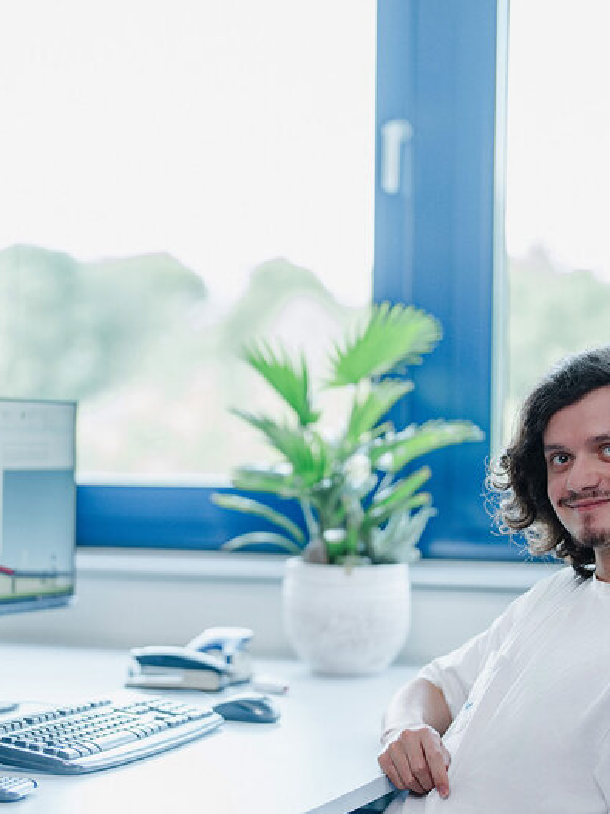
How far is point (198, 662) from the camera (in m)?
2.176
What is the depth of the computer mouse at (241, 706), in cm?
193.4
